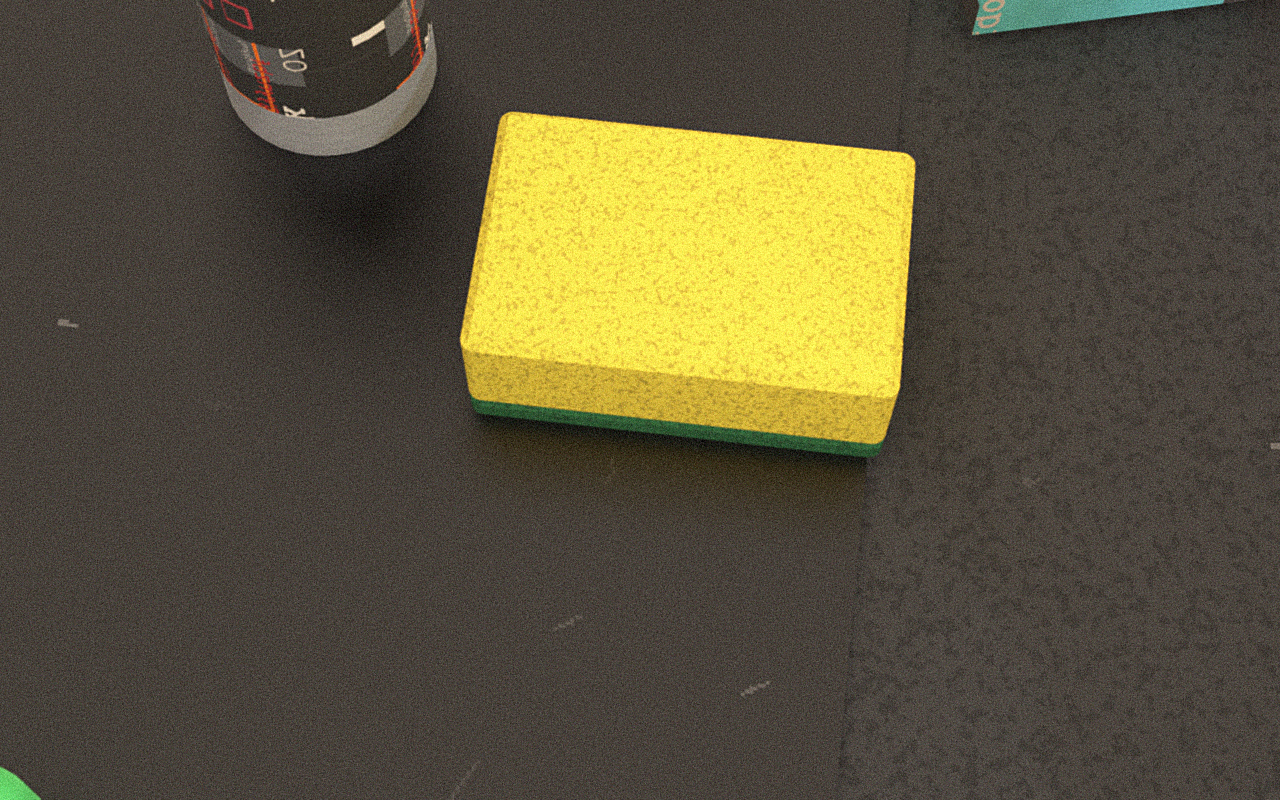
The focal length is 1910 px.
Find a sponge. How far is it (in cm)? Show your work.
Position in the image: (690, 284)
Edges: (474, 261), (904, 307)
Apparent span = sqrt((904 - 474)^2 + (307 - 261)^2) = 432 px
Actual span ≈ 8.6 cm
Depth = focal length * actual span / apparent span = 1910 * 8.6 / 432 = 38.0 cm
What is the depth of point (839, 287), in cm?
38.0
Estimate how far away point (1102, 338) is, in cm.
41.4
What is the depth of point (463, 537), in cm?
39.2
